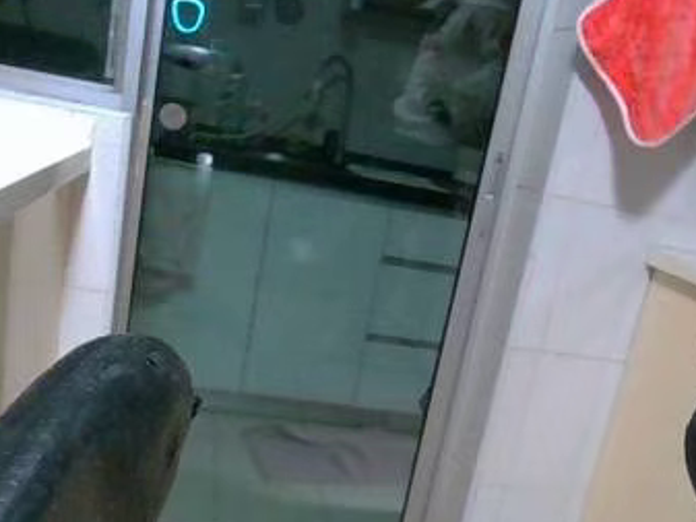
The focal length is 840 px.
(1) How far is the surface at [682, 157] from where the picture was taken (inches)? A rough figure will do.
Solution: 51 in from the camera.
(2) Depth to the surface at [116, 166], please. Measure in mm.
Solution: About 1234 mm from the camera.
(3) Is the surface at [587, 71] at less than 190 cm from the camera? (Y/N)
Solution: Y
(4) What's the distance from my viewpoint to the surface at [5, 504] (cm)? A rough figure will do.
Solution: The camera is 6 cm from the surface at [5, 504].
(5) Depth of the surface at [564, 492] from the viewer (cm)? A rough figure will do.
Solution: Approximately 141 cm.
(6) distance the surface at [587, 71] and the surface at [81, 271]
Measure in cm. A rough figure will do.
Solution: I'd say 81 cm.
